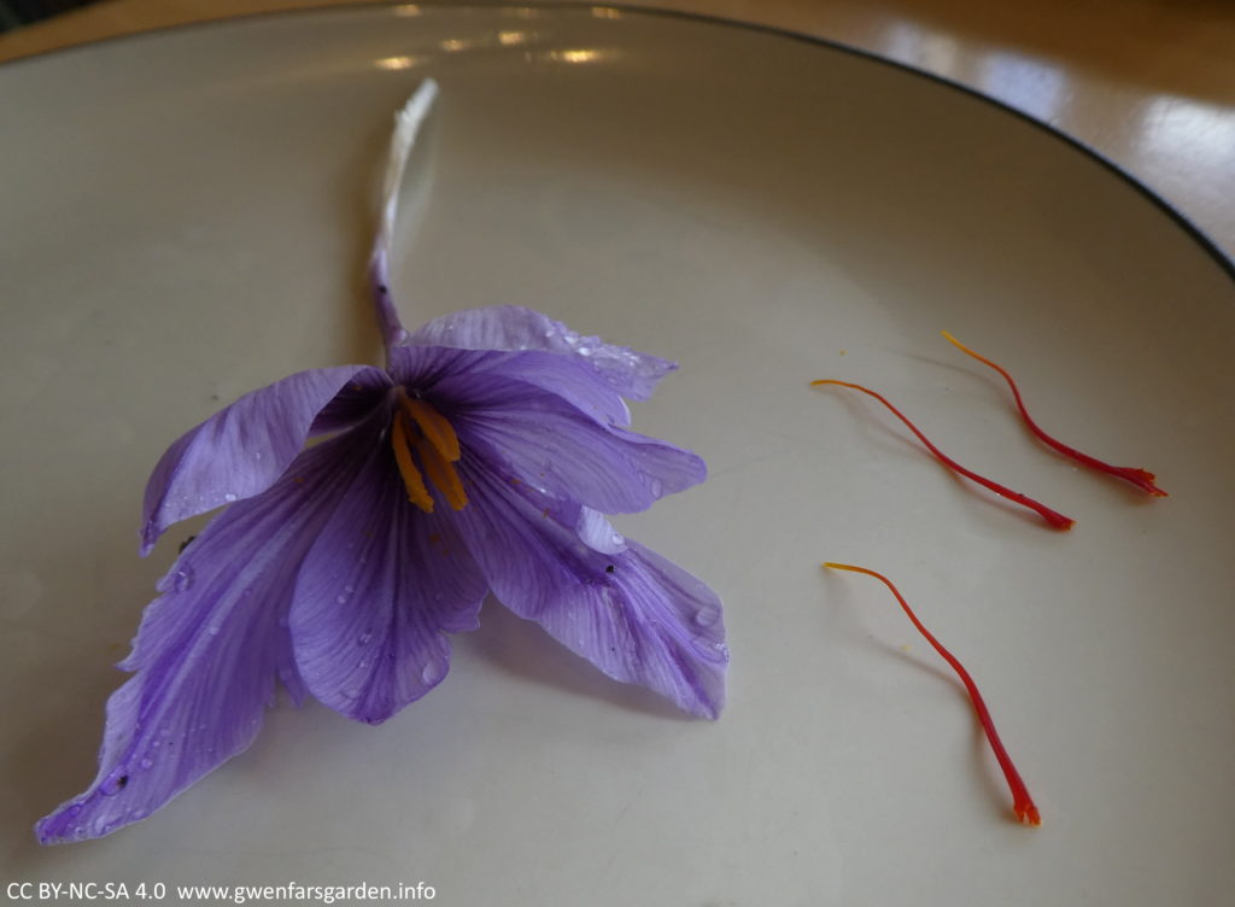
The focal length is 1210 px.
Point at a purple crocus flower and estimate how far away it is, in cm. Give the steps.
Location: (401, 540)
Opposite edges: (36, 830), (672, 367)
Size in the image = sqrt((672 - 36)^2 + (830 - 367)^2) = 787 px
Real size: about 7.6 cm
Depth = focal length * real size / size in the image = 1210 * 7.6 / 787 = 11.7 cm
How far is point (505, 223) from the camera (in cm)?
17.7
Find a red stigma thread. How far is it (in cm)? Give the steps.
Location: (957, 467)
Opposite edges: (813, 381), (1070, 526)
Size in the image = sqrt((1070 - 813)^2 + (526 - 381)^2) = 295 px
Real size: about 3.3 cm
Depth = focal length * real size / size in the image = 1210 * 3.3 / 295 = 13.5 cm
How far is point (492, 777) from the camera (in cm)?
11.8
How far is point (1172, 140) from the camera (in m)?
0.173
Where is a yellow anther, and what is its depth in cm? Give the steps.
Location: (409, 464)
Opposite edges: (394, 414), (425, 511)
Size in the image = sqrt((425 - 394)^2 + (511 - 414)^2) = 102 px
Real size: about 1.0 cm
Depth = focal length * real size / size in the image = 1210 * 1.0 / 102 = 11.9 cm
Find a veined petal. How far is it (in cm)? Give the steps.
Location: (210, 649)
Opposite edges: (81, 838), (358, 431)
Size in the image = sqrt((358 - 81)^2 + (838 - 431)^2) = 492 px
Real size: about 4.6 cm
Depth = focal length * real size / size in the image = 1210 * 4.6 / 492 = 11.3 cm
